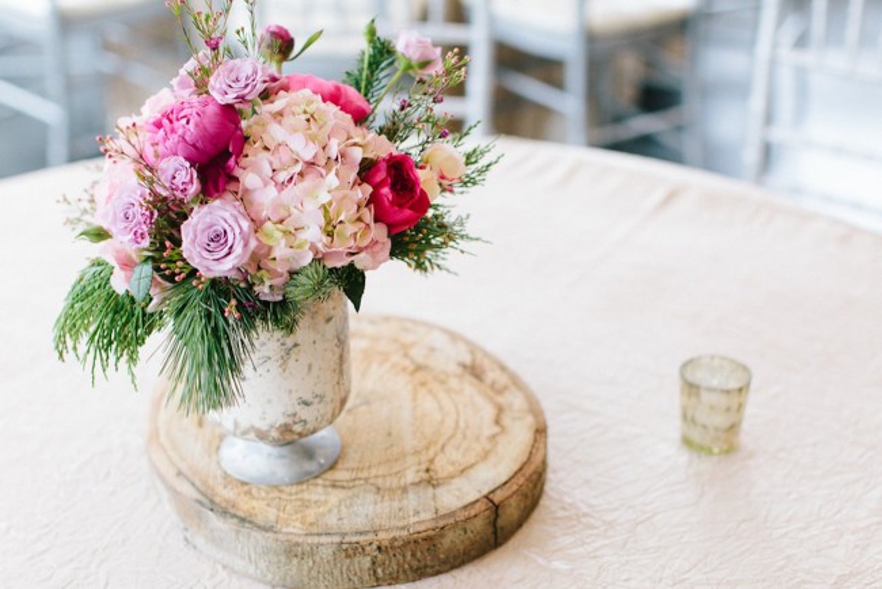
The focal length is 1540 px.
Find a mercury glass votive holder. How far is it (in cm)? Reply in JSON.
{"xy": [713, 403], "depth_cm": 122.1}
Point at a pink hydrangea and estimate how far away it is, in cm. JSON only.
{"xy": [307, 190], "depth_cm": 99.5}
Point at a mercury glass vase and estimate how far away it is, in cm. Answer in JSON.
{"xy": [291, 401], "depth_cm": 110.6}
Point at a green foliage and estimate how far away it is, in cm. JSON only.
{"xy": [206, 344], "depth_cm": 101.5}
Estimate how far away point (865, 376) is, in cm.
133.2
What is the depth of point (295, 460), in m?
1.161
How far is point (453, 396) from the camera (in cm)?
126.3
